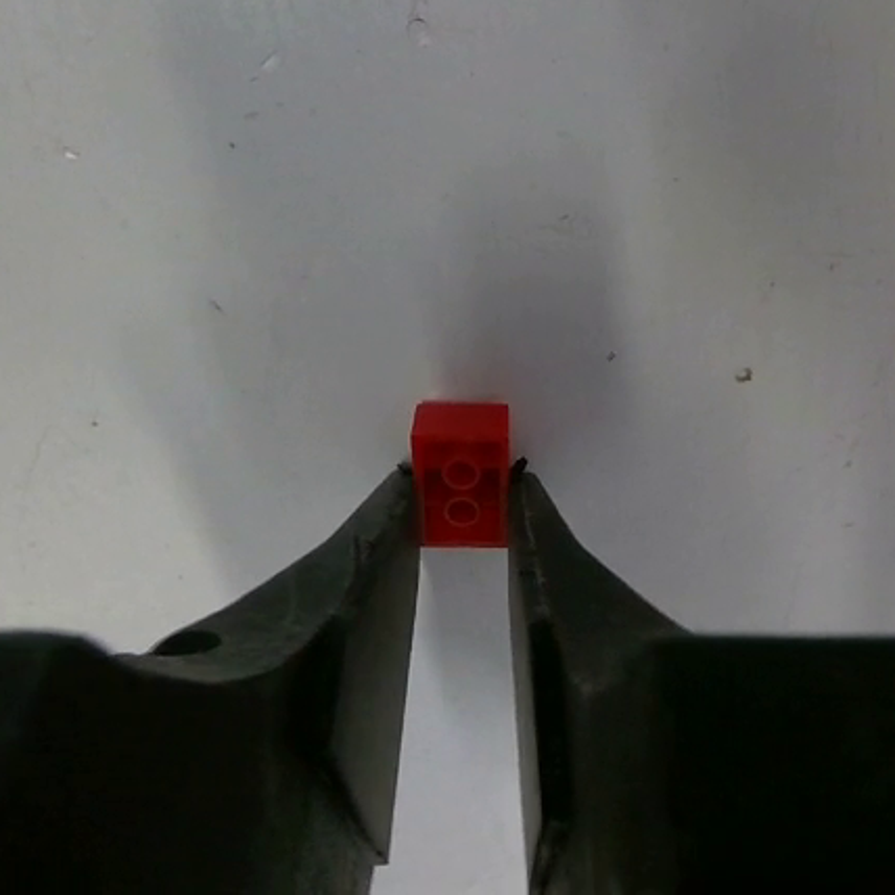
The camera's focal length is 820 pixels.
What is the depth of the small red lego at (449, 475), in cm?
14.0
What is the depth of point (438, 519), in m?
0.14
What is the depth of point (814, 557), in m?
0.16
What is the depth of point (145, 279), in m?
0.13
